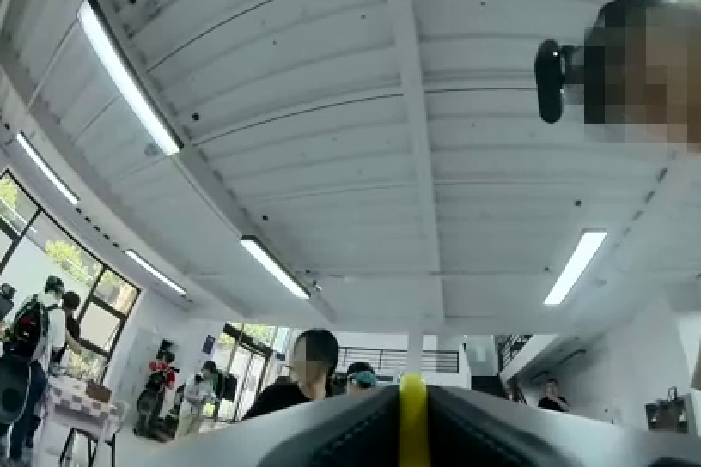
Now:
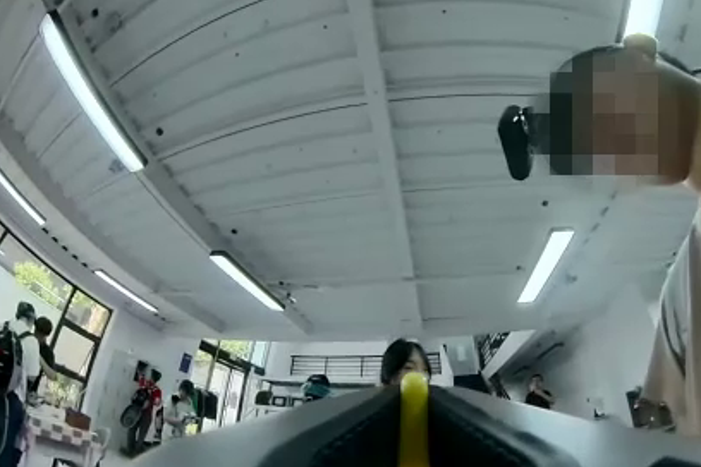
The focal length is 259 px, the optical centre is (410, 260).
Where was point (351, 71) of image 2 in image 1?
[388, 61]
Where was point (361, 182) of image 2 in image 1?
[393, 174]
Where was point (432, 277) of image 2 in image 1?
[458, 273]
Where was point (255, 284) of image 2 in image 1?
[282, 270]
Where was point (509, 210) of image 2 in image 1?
[541, 208]
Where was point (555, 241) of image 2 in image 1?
[586, 243]
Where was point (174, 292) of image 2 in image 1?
[202, 275]
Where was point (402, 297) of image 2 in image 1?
[427, 292]
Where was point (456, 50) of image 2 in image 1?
[493, 43]
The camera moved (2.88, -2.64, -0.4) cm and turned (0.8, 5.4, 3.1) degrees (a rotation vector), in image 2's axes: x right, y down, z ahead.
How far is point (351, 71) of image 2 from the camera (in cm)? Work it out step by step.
Same point in image 1: (388, 61)
Lens distortion: too large to triangulate
Depth by eye ≈ 127.7 cm
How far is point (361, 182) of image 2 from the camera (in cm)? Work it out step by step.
Same point in image 1: (393, 174)
Lens distortion: small
With the camera's turn undone = (393, 174) rotated by (-0.8, -5.4, -3.1) degrees = (364, 179)
Shift in x = 364 - 361 = 3 px, too small to triangulate
Depth by eye ≈ 193.8 cm
